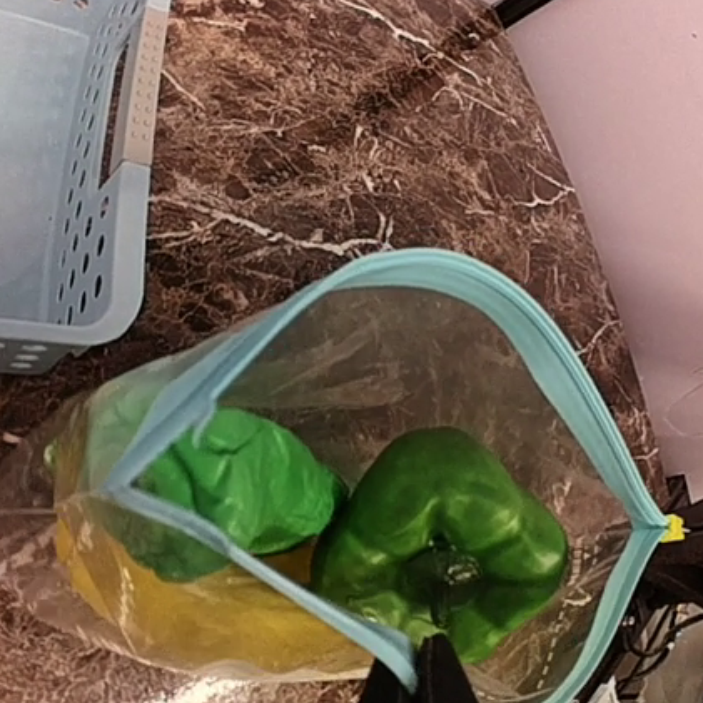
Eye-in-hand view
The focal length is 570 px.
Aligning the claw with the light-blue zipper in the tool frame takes 0.049 m to the left and 0.030 m up.
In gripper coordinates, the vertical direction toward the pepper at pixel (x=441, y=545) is down.
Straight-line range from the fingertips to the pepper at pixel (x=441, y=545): 0.061 m.
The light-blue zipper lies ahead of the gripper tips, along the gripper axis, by 0.040 m.
